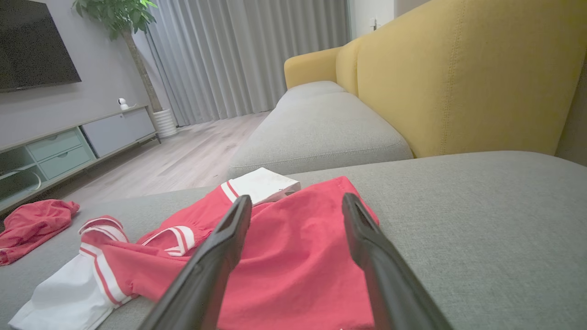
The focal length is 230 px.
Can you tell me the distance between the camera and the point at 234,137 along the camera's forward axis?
8.186 ft

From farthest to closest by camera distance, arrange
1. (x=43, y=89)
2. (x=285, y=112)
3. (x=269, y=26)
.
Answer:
(x=269, y=26), (x=43, y=89), (x=285, y=112)

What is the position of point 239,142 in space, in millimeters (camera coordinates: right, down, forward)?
(-549, -416, 2270)

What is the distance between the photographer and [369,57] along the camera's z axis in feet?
3.597

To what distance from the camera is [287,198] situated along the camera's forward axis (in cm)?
25.5

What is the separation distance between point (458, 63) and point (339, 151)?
0.319 meters

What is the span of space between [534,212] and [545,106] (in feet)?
1.370

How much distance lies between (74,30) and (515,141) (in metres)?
3.697

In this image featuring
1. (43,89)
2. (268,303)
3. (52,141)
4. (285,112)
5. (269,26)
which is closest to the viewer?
(268,303)

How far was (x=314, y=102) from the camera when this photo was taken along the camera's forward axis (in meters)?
1.234

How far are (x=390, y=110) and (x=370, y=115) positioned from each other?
0.076m

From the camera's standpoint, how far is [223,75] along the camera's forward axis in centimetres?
357.3

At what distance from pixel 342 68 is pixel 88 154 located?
7.924 feet

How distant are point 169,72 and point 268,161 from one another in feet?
12.854

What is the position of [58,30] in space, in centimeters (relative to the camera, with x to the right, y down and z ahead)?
(-234.7, -153.6, 208.8)

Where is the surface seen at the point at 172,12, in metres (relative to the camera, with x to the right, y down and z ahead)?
(-1.778, -2.515, 3.208)

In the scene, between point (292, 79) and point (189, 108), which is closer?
point (292, 79)

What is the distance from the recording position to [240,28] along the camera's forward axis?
3.255 meters

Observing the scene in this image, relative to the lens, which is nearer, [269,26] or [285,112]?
[285,112]

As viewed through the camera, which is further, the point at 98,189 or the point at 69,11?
the point at 69,11

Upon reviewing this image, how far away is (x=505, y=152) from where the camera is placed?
410mm

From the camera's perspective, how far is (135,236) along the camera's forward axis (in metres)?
0.336

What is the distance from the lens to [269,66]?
11.367 ft
